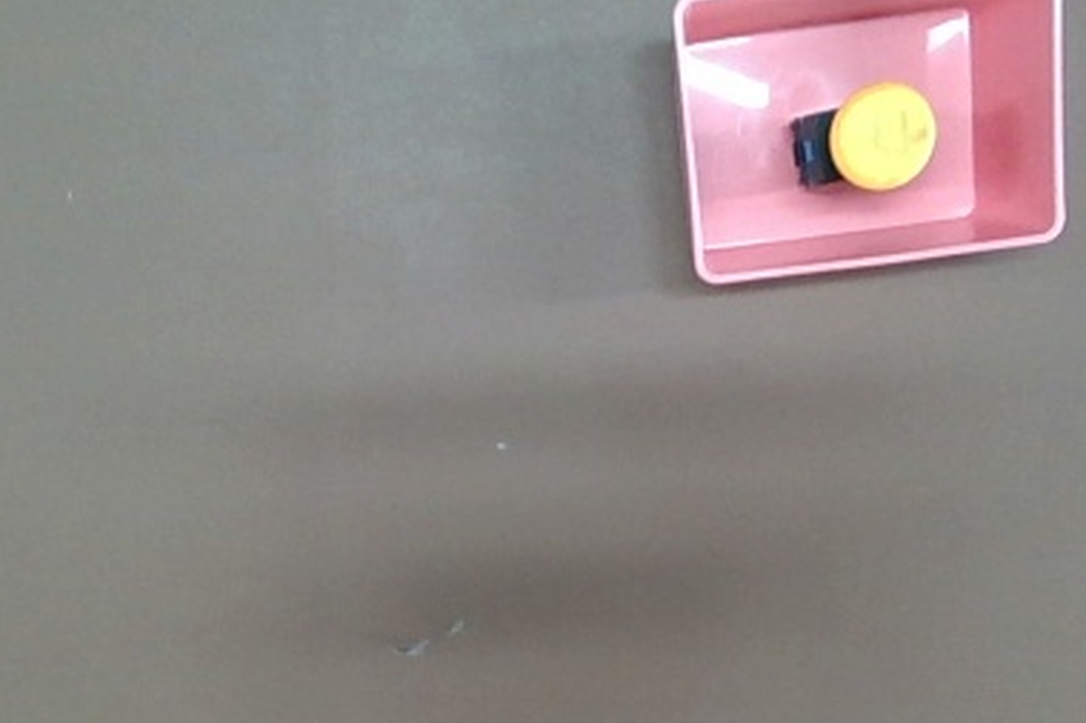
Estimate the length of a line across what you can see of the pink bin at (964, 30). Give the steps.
Physical size ≈ 14.9 cm
Edges: (687, 141), (1058, 91)
Size in pixels = √((1058 - 687)² + (141 - 91)²) = 374 px
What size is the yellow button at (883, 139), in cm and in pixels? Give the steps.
Physical size ≈ 3.9 cm
Edges: (883, 84), (883, 190)
Size in pixels = 190 - 84 = 106 px
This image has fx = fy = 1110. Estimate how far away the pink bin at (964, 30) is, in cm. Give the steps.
Distance from the camera = focal length × physical size / size in pixels = 1110 × 14.9 / 374 = 44.2 cm
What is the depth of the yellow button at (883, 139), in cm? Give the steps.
Distance from the camera = focal length × physical size / size in pixels = 1110 × 3.9 / 106 = 40.8 cm
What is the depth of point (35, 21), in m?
0.487
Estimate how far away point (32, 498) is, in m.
0.543
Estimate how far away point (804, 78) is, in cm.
48.4
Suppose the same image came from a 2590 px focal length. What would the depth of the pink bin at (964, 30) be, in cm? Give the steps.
Distance from the camera = focal length × physical size / size in pixels = 2590 × 14.9 / 374 = 103.2 cm
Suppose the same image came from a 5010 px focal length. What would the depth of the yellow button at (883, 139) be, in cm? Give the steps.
Distance from the camera = focal length × physical size / size in pixels = 5010 × 3.9 / 106 = 184.3 cm
